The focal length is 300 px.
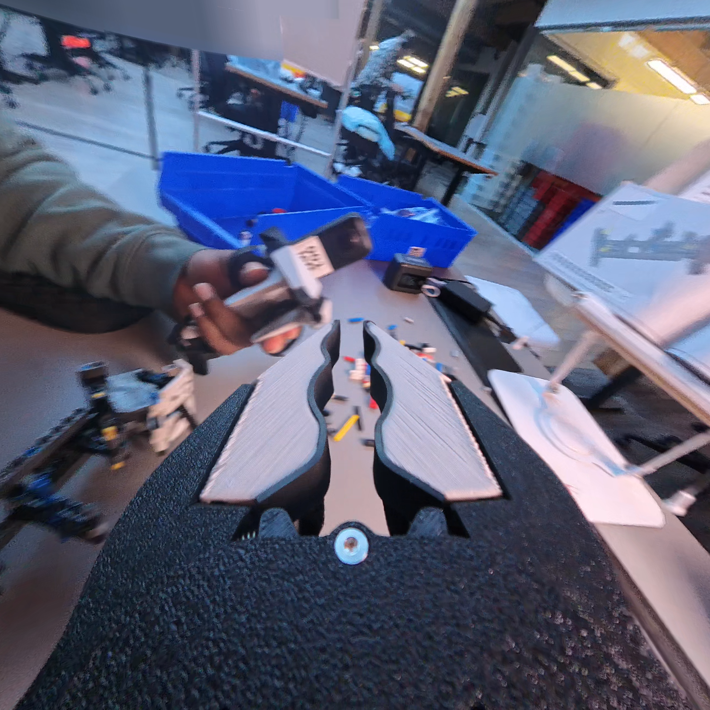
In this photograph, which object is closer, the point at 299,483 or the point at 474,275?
the point at 299,483

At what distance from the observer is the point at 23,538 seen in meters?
0.18

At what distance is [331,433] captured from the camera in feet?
1.00

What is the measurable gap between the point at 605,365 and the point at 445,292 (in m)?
2.29

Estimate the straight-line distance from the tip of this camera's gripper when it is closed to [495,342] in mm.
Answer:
481

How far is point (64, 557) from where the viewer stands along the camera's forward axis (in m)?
0.18

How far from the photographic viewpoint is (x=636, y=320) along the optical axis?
0.995 ft

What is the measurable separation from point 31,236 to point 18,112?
3.48m

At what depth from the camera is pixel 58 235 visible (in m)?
0.27

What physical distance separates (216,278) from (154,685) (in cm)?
26.1

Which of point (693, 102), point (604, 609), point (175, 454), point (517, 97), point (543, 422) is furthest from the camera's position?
point (517, 97)

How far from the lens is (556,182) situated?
13.916 feet

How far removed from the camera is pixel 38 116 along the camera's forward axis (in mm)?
2329

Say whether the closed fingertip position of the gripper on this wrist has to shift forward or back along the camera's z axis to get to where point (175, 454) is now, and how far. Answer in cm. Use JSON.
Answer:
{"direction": "back", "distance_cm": 8.1}

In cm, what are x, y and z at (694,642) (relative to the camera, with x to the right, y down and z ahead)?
(30.3, 25.6, 26.6)

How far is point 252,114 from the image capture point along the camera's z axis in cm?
253.6

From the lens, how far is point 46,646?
156 millimetres

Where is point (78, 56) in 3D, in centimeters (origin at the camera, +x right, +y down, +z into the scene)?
(-307.2, -331.5, 331.1)

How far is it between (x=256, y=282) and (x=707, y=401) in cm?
38.5

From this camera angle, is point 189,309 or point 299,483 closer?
point 299,483

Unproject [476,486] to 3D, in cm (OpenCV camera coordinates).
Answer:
(2.7, 2.9, 6.6)

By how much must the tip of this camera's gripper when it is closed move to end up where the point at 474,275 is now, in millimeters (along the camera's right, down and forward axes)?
(1179, -765, 2774)

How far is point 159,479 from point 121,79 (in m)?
5.80

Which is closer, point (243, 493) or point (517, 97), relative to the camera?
point (243, 493)

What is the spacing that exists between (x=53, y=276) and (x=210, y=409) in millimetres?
204

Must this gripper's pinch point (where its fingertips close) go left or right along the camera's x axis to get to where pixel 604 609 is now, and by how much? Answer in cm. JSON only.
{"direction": "right", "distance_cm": 4.0}

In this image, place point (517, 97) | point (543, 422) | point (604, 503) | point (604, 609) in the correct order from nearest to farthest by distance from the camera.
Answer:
point (604, 609) < point (604, 503) < point (543, 422) < point (517, 97)
